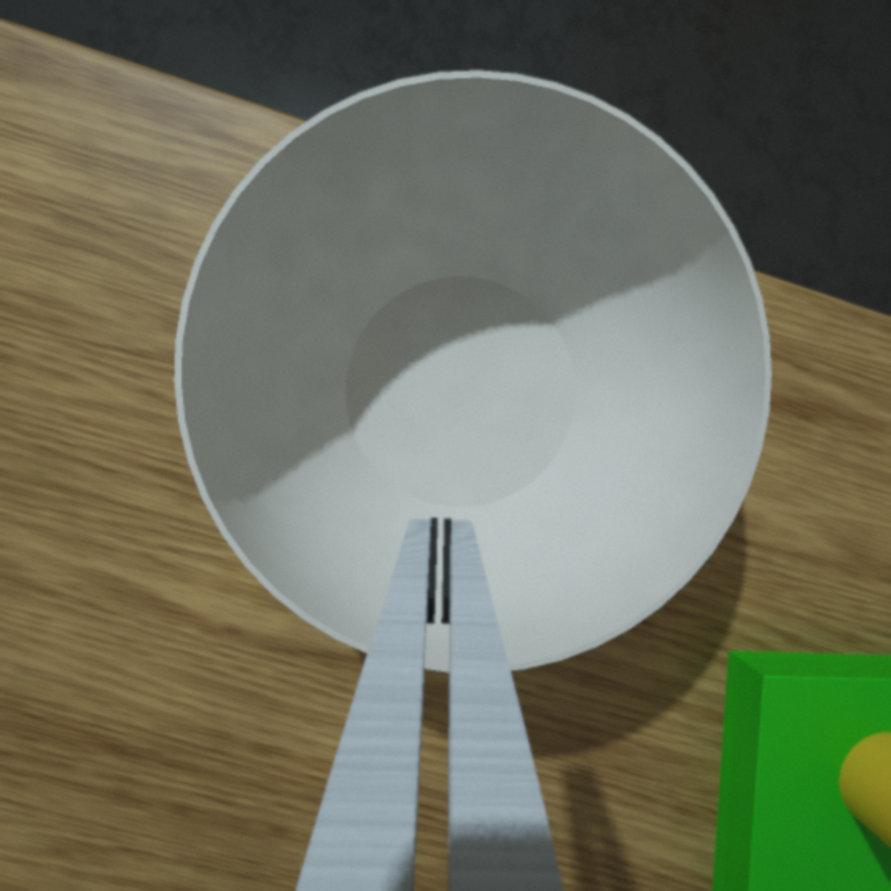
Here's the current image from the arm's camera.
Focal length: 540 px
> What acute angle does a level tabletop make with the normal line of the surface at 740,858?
about 0°
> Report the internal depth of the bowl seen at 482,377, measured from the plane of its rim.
about 0.069 m
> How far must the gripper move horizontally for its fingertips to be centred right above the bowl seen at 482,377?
about 0.036 m
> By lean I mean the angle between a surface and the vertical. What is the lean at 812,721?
about 90°
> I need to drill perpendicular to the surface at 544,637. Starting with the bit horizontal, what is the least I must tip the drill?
about 5°
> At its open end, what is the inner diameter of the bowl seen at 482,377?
about 0.171 m
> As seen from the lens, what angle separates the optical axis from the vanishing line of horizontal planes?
about 86°
